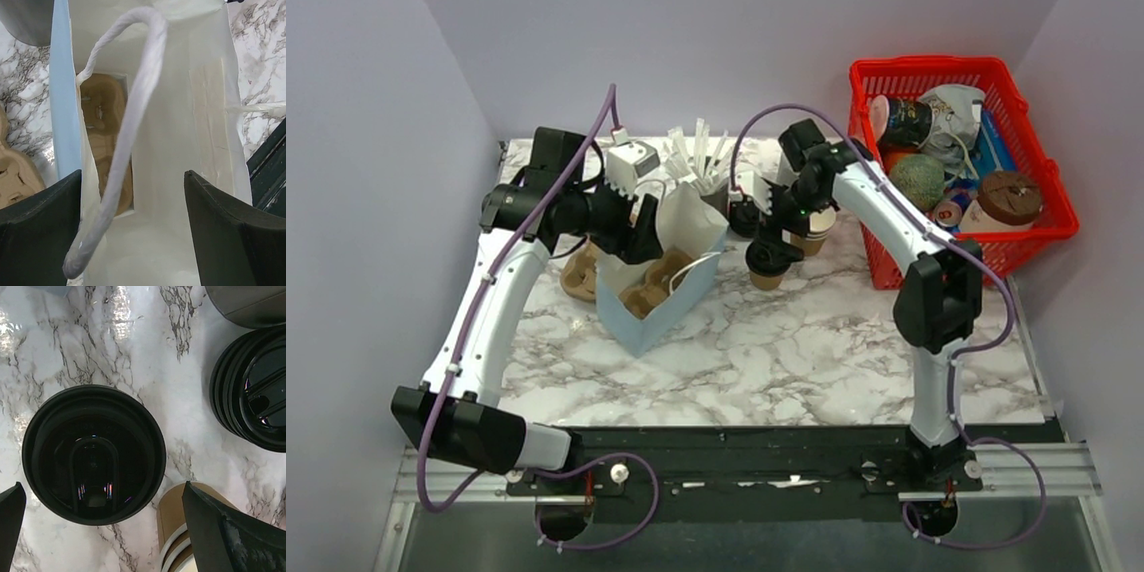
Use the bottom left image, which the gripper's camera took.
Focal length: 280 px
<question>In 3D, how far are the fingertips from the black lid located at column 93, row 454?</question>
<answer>0.024 metres</answer>
